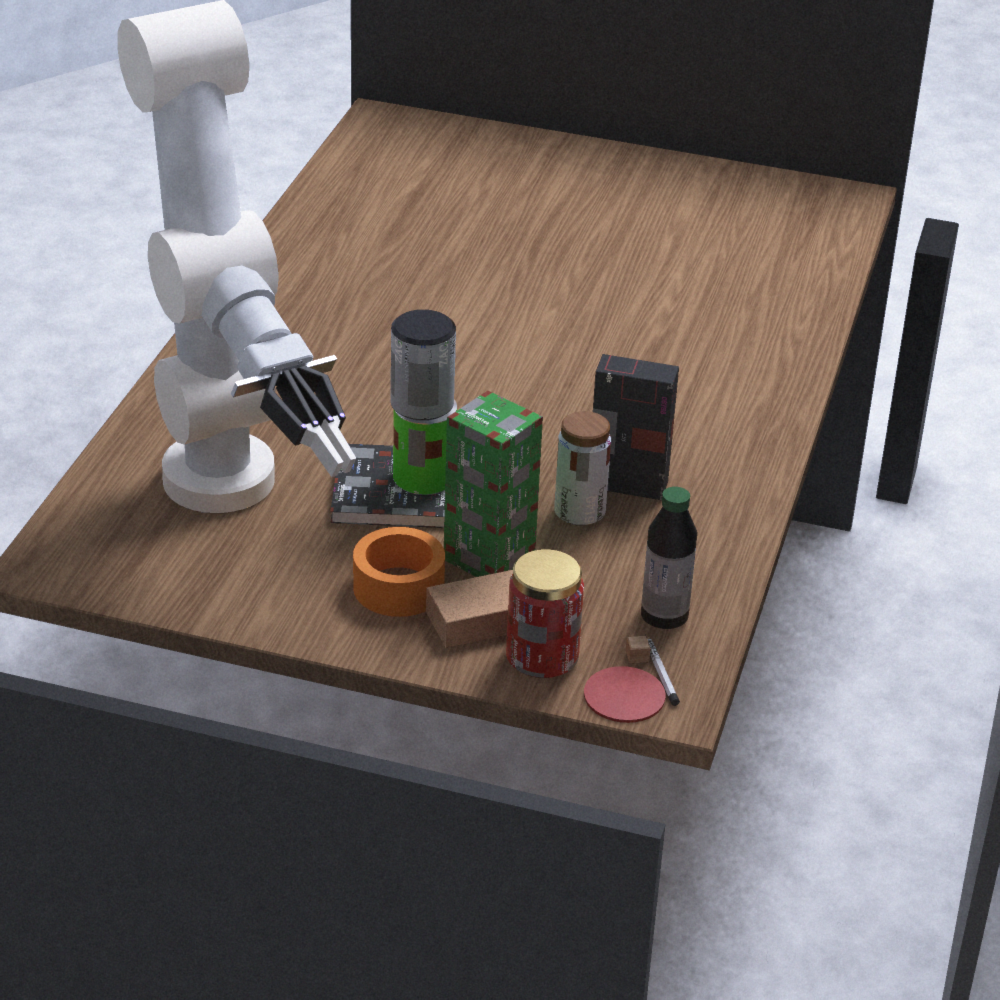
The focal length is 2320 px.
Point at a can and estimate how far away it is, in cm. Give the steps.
Position in the image: (422, 364)
Endpoints: (422, 420), (423, 309)
Size in the image = √((423 - 422)² + (420 - 309)²) = 111 px
Actual size ≈ 12.7 cm
Depth = focal length × actual size / size in the image = 2320 × 12.7 / 111 = 265.4 cm
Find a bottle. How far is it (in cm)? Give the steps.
Position in the image: (669, 562)
Endpoints: (646, 555), (694, 560)
Size in the image = √((694 - 646)² + (560 - 555)²) = 48 px
Actual size ≈ 5.2 cm
Depth = focal length × actual size / size in the image = 2320 × 5.2 / 48 = 251.3 cm
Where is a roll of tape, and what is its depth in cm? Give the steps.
Position in the image: (397, 555)
Endpoints: (353, 572), (444, 572)
Size in the image = 444 - 353 = 91 px
Actual size ≈ 10.1 cm
Depth = focal length × actual size / size in the image = 2320 × 10.1 / 91 = 257.5 cm
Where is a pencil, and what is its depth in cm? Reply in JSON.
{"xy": [663, 674], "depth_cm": 251.7}
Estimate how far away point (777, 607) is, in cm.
365.5
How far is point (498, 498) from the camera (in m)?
2.570
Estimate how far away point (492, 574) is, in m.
2.604
